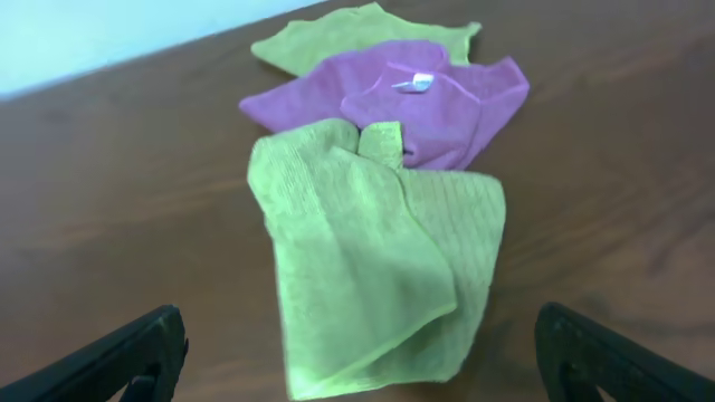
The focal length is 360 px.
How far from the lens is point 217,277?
0.28 metres

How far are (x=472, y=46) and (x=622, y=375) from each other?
16.34 inches

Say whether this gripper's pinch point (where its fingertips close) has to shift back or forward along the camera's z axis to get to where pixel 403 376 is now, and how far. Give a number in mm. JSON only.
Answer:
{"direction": "forward", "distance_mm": 112}

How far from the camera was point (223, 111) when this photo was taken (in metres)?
0.42

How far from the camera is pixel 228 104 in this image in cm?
42.5

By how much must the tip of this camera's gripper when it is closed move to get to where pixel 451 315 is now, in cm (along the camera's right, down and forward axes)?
(5.8, 3.4, 12.0)

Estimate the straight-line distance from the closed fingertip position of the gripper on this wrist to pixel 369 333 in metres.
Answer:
0.12

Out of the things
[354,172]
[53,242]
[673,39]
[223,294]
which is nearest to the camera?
[354,172]

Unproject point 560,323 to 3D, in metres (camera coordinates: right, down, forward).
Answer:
(0.048, 0.029, 0.084)

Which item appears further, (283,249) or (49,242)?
(49,242)

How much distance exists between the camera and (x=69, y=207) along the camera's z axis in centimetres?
36.1

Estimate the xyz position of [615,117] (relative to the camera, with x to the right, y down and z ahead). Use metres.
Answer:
(0.228, -0.071, 0.314)

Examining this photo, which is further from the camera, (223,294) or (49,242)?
(49,242)

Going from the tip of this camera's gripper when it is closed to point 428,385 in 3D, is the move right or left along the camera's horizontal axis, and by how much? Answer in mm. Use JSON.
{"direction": "right", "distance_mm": 44}

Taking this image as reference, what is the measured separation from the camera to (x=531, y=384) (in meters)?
0.20

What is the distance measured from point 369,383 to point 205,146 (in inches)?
11.43

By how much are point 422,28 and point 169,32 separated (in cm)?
38.2

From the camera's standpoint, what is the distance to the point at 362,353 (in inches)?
8.10

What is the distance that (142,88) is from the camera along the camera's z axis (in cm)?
48.4

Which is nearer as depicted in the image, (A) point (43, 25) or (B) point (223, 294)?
(B) point (223, 294)

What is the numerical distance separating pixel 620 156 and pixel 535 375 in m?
0.19

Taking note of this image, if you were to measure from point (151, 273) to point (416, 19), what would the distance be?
42.4cm

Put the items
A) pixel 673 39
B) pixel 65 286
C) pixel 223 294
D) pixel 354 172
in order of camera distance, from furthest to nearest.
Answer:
pixel 673 39, pixel 65 286, pixel 223 294, pixel 354 172

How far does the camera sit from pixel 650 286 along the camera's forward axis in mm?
225

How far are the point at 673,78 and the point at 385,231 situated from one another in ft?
1.04

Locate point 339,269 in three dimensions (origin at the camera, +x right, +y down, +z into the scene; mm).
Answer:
(-9, 42, 216)

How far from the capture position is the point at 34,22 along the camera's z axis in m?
0.51
